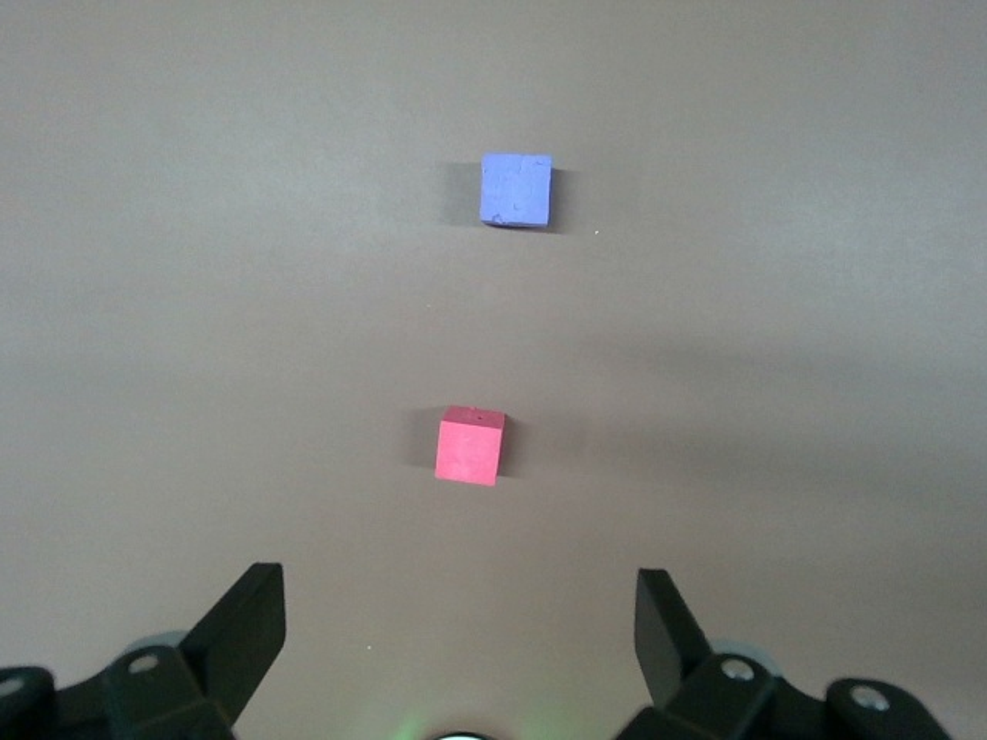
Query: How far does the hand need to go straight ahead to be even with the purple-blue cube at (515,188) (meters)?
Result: Roughly 0.385 meters ahead of the tips.
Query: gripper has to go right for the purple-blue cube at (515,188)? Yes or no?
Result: Yes.
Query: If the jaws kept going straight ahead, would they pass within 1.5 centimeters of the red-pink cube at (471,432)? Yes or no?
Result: No.
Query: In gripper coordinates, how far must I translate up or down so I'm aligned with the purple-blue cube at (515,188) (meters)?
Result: Go 0.196 meters up.
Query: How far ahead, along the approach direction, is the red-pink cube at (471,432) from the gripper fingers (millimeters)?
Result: 413 millimeters forward.
